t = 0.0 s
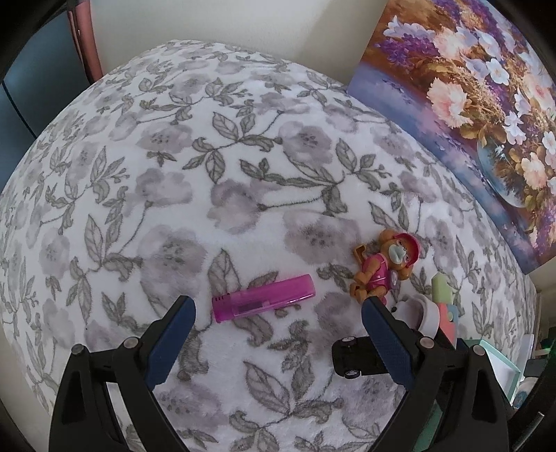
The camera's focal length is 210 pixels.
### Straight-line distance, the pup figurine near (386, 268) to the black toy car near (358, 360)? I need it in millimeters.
80

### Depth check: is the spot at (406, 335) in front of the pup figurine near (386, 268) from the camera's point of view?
yes

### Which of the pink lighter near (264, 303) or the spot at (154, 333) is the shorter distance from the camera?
spot at (154, 333)

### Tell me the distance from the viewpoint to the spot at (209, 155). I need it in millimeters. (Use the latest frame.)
204

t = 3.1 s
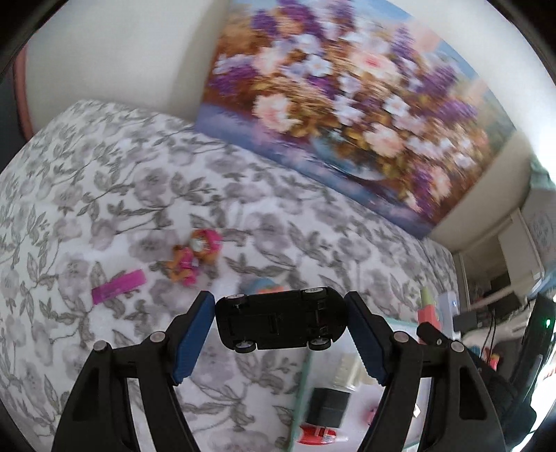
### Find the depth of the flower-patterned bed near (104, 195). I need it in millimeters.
255

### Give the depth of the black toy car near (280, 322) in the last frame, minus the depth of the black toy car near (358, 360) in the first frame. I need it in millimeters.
-27

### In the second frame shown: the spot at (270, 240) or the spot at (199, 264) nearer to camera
spot at (199, 264)

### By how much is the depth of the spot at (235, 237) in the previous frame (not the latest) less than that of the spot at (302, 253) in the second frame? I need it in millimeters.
144

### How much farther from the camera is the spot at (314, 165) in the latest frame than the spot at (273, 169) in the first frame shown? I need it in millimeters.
191

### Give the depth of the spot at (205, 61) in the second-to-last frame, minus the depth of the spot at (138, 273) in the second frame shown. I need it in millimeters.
58

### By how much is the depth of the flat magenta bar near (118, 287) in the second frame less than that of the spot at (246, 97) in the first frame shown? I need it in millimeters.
43

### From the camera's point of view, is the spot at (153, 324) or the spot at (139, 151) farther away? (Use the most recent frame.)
spot at (139, 151)

